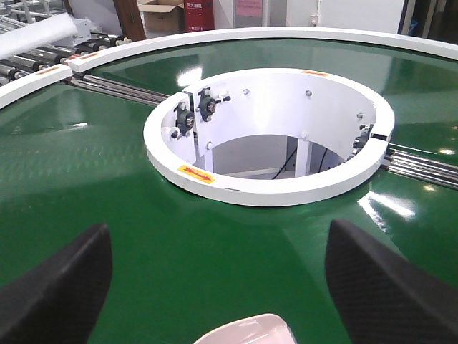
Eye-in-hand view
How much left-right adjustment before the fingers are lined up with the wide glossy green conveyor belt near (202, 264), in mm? The left/right displacement of the wide glossy green conveyor belt near (202, 264) relative to the tool tip is 21 millimetres to the left.
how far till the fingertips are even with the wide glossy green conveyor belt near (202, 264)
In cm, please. The remaining forward travel before the fingers are even with the wide glossy green conveyor belt near (202, 264) is 34.6 centimetres.
